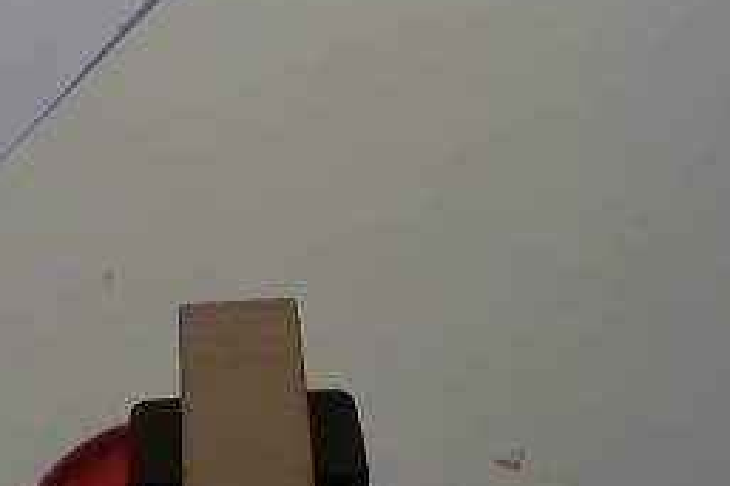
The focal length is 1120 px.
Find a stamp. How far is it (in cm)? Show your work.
Pixel: (245, 461)
Opposite edges: (179, 483), (315, 476)
Apparent size = √((315 − 179)² + (483 − 476)²) = 136 px
True size ≈ 1.8 cm
Distance from the camera = focal length × true size / apparent size = 1120 × 1.8 / 136 = 14.8 cm
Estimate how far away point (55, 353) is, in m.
0.26
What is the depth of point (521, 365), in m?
0.27
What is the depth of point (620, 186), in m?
0.31
